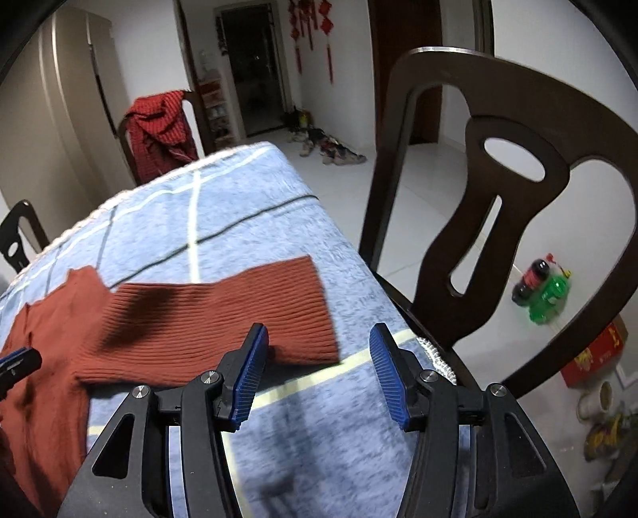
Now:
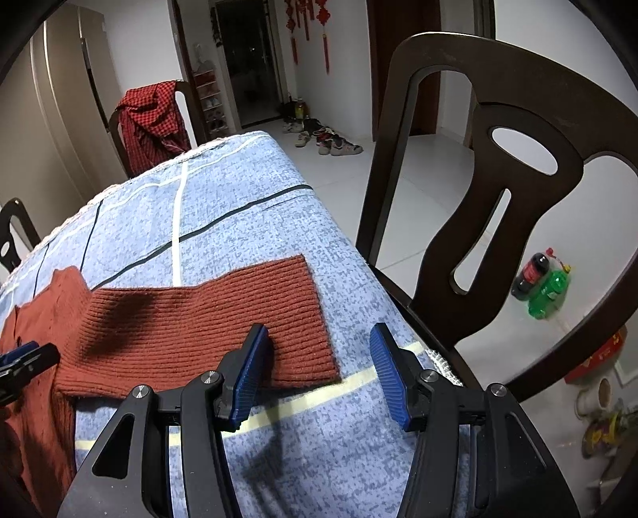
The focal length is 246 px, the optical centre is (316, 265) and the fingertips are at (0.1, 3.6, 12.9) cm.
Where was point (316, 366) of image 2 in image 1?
[319, 347]
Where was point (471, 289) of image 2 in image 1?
[467, 291]
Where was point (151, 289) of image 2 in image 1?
[171, 284]
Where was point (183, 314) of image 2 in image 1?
[202, 307]
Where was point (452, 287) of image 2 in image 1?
[449, 289]
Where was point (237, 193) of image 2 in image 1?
[249, 201]
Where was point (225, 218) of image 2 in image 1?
[239, 224]
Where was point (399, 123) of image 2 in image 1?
[398, 135]
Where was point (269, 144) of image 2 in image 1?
[277, 156]
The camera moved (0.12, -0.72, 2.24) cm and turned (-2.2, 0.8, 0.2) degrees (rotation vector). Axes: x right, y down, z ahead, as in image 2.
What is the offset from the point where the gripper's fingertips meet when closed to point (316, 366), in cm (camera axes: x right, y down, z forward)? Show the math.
Same point in image 1: (319, 347)
Lens distortion: too large to triangulate
Estimated depth ≈ 11.1 cm
Right of the camera ≈ 0.0 cm
Down from the camera ≈ 4.8 cm
Offset = (right, down, depth) − fingertips = (0.0, 4.8, 11.1) − (0.1, 3.6, 12.9) = (-0.1, 1.2, -1.8) cm
If I closed now, would that point be between the fingertips? yes
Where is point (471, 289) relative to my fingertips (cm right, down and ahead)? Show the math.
Same point in image 1: (467, 291)
Lens distortion: too large to triangulate
Estimated depth ≈ 26.7 cm
Right of the camera ≈ 19.9 cm
Down from the camera ≈ 3.0 cm
Offset = (right, down, depth) − fingertips = (19.9, 3.0, 26.7) − (0.1, 3.6, 12.9) = (19.8, -0.6, 13.8) cm
If I closed now, would that point be between the fingertips? no
